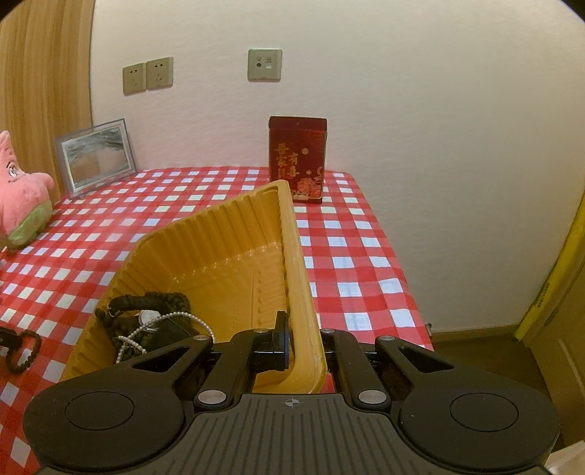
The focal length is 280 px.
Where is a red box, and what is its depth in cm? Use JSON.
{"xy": [297, 140], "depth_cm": 45.8}
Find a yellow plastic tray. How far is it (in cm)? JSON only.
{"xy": [234, 256], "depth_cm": 30.2}
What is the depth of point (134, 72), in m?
0.547
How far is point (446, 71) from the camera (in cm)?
53.5
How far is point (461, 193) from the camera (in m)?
0.737
